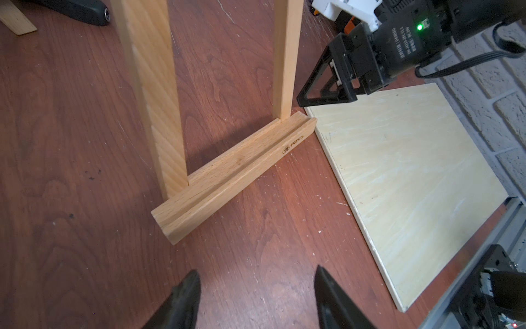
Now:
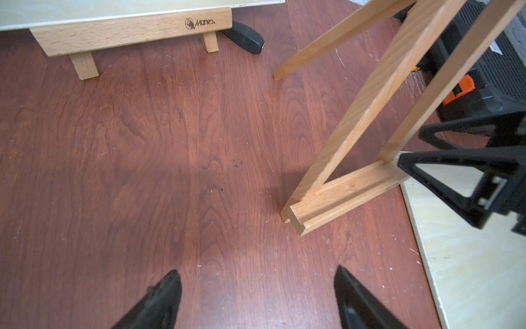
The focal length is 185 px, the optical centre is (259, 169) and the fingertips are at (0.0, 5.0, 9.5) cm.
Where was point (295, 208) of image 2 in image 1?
[160, 211]
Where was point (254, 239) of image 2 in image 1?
[134, 263]
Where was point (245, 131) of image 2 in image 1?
[100, 128]
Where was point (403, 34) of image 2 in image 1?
out of view
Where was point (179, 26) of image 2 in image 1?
out of view
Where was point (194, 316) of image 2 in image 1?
out of view
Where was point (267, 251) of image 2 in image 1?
[157, 270]
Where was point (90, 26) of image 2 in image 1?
out of view
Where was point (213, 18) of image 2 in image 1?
out of view
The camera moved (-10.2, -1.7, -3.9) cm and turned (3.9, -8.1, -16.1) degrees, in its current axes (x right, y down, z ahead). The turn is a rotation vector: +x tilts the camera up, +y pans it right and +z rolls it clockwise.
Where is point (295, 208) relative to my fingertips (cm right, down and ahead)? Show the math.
In image 1: (160, 211)
Lens distortion: small
Without the rotation = (160, 211) rotated by (-3.9, 8.1, 16.1) degrees = (181, 197)
Parallax in x = 181 - 295 = -114 px
Pixels from centre = 181 - 259 = -78 px
Depth = (focal length * move right - pixels from centre * move ahead) / parallax = (185 * (-10.2) - (-78) * (-3.9)) / (-114) = (-1887 - 304.2) / (-114) = -2191.2 / (-114) = 19.2 cm
Right of the camera ≈ 3.8 cm
Down from the camera ≈ 3.8 cm
From the fingertips = (right, down, depth) - fingertips = (3.8, 3.8, 19.2) - (0.0, 5.0, 9.5) = (3.8, -1.2, 9.7) cm
If I closed now, would that point be between the fingertips? no
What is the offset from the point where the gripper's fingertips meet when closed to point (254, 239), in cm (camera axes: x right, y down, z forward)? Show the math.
In image 1: (134, 263)
Lens distortion: small
Without the rotation = (134, 263) rotated by (-3.9, 8.1, 16.1) degrees = (145, 237)
Parallax in x = 145 - 254 = -109 px
Pixels from centre = 145 - 259 = -114 px
Depth = (focal length * move right - pixels from centre * move ahead) / parallax = (185 * (-10.2) - (-114) * (-3.9)) / (-109) = (-1887 - 444.6) / (-109) = -2331.6 / (-109) = 21.4 cm
Right of the camera ≈ -0.5 cm
Down from the camera ≈ 7.6 cm
From the fingertips = (right, down, depth) - fingertips = (-0.5, 7.6, 21.4) - (0.0, 5.0, 9.5) = (-0.5, 2.6, 11.9) cm
If I closed now, would that point be between the fingertips? no
